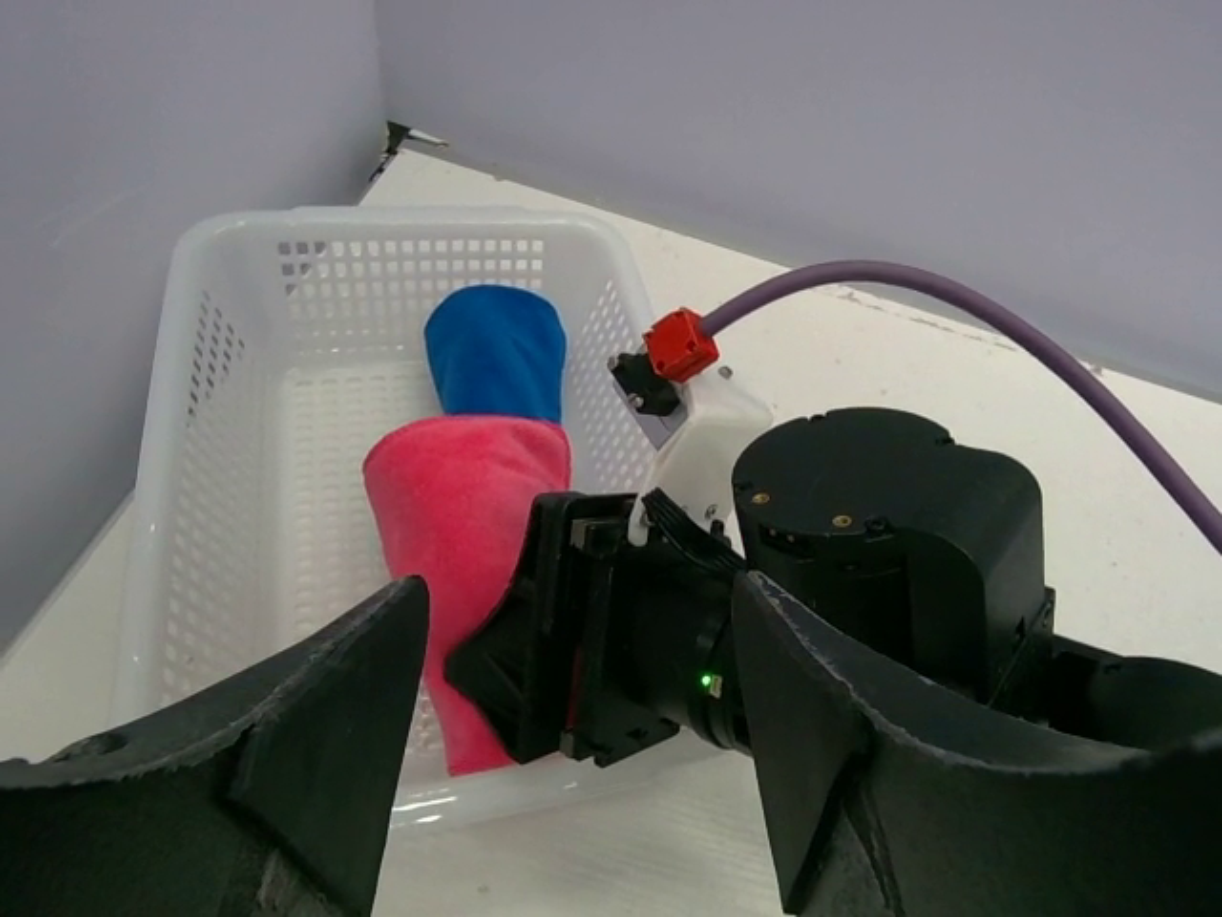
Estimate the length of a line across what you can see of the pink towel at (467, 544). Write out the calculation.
Physical size ≈ 16.4 cm
Endpoints: (467, 417), (467, 772)
Size in the image = 772 − 417 = 355 px
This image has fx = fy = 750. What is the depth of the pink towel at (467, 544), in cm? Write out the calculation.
Depth = focal length × physical size / size in the image = 750 × 16.4 / 355 = 34.6 cm
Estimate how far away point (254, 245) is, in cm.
42.2
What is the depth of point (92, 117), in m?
0.358
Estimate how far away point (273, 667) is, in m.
0.098
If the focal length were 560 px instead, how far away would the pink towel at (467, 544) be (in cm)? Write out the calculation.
Depth = focal length × physical size / size in the image = 560 × 16.4 / 355 = 25.9 cm
